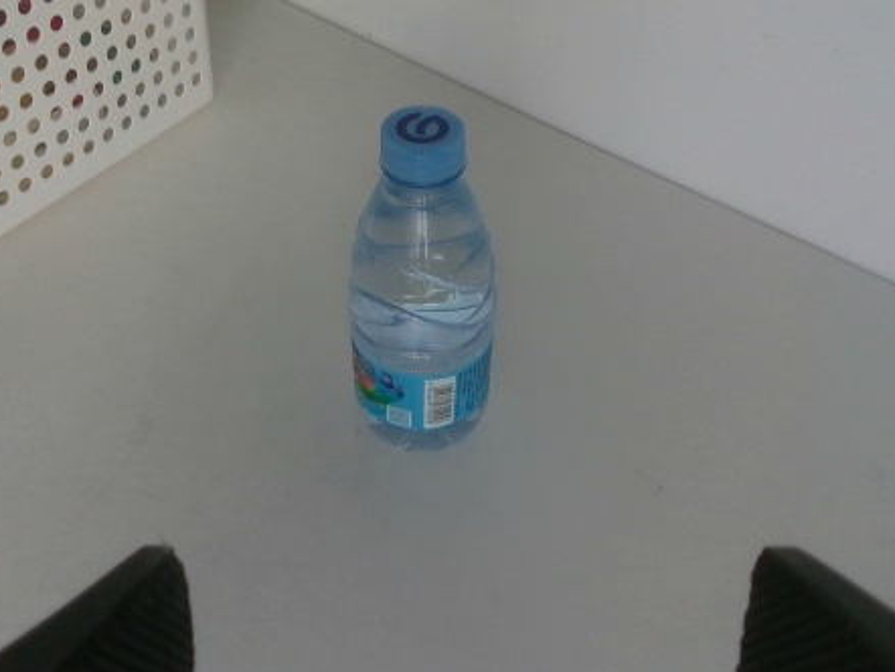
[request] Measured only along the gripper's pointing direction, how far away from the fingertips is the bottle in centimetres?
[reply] 24.7
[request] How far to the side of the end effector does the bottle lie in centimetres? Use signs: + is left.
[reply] +0.8
